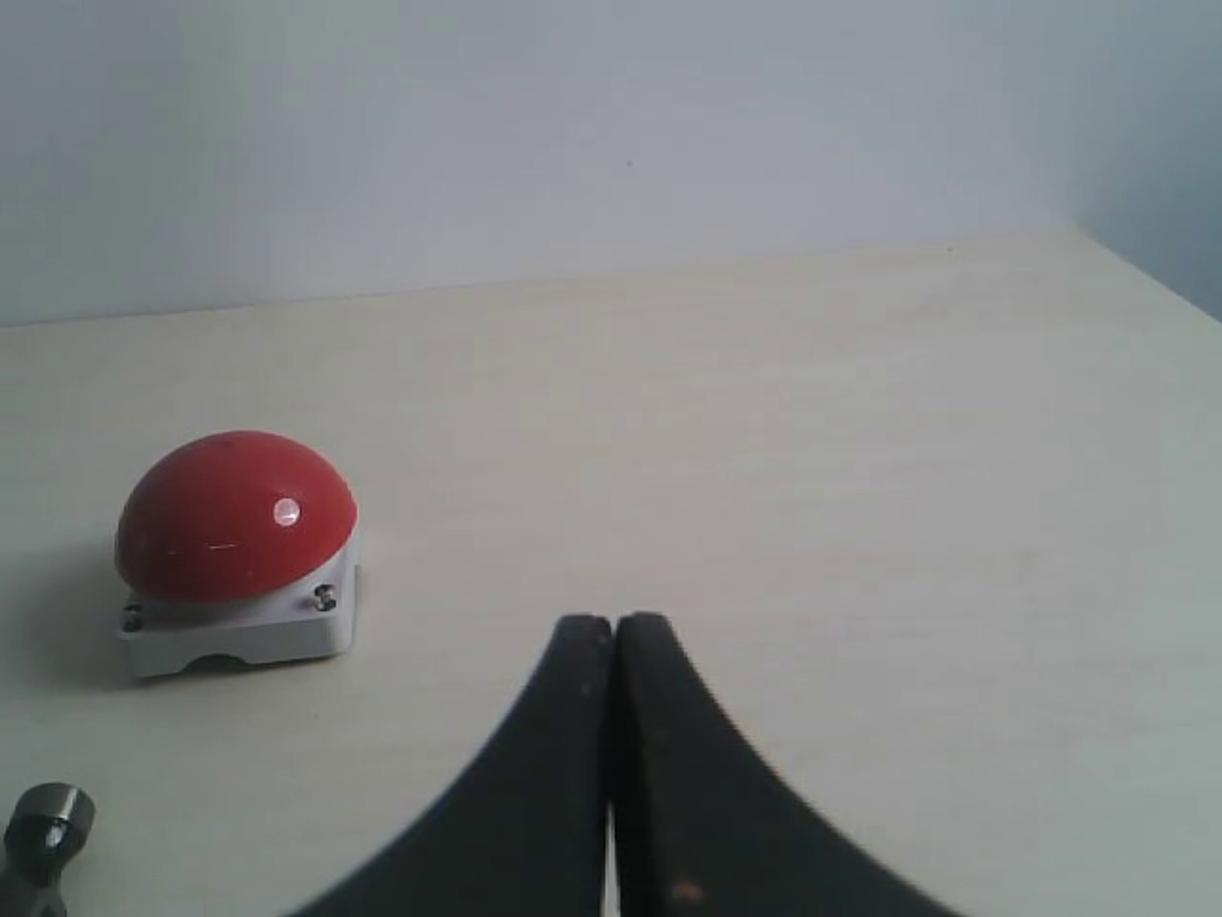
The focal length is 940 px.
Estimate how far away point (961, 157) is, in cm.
68.6
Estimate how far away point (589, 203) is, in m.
0.672
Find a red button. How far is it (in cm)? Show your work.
Pixel: (235, 512)
Opposite edges: (222, 432), (248, 664)
Size in pixels = √((248 − 222)² + (664 − 432)²) = 233 px
Real size ≈ 9.2 cm
Depth = focal length × real size ÷ size in pixels = 940 × 9.2 ÷ 233 = 37.1 cm
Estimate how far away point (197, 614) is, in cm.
36.6
